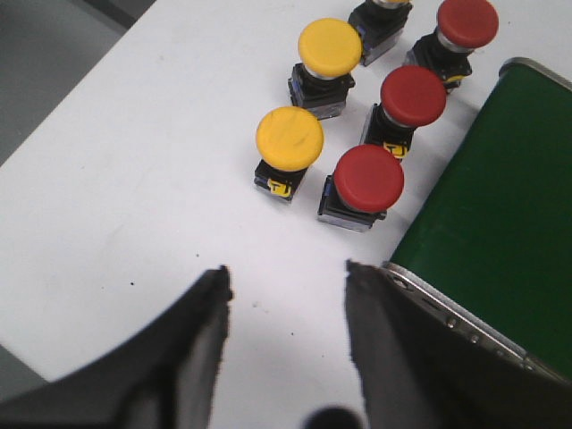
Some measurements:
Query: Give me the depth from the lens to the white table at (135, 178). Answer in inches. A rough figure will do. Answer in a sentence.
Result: The camera sees the white table at (135, 178) at a depth of 12 inches.
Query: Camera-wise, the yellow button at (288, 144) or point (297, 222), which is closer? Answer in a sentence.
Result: Checking the yellow button at (288, 144) against point (297, 222), the one with less depth is the yellow button at (288, 144).
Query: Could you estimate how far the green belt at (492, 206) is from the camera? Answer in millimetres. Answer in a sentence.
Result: The green belt at (492, 206) is at a depth of 245 millimetres.
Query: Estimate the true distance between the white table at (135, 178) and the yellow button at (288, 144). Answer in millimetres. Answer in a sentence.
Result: A straight line from the white table at (135, 178) to the yellow button at (288, 144) would be 127 millimetres long.
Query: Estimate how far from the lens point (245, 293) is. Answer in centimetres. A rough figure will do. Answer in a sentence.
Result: Along the camera's viewing axis, point (245, 293) is 29 centimetres out.
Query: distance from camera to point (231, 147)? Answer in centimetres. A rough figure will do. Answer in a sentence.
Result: Measured from the camera, point (231, 147) is 32 centimetres away.
